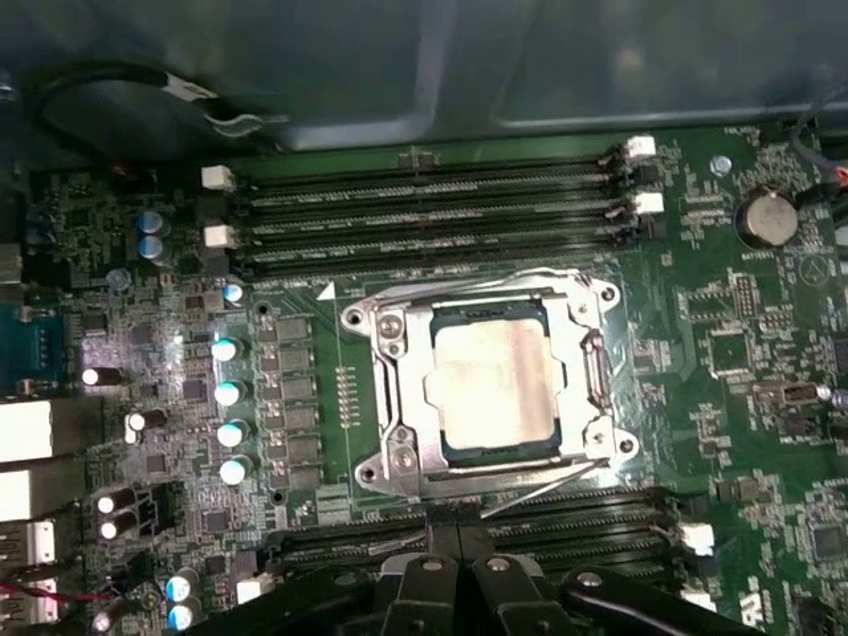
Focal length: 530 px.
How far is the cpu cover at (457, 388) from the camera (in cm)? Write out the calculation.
Real span ≈ 8.4 cm
Endpoints: (373, 398), (608, 371)
Span in pixels = √((608 − 373)² + (398 − 371)²) = 237 px
Distance from the camera = focal length × real span ÷ span in pixels = 530 × 8.4 ÷ 237 = 18.8 cm
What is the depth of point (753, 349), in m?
0.199
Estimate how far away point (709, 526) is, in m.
0.173
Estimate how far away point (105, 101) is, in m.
0.147
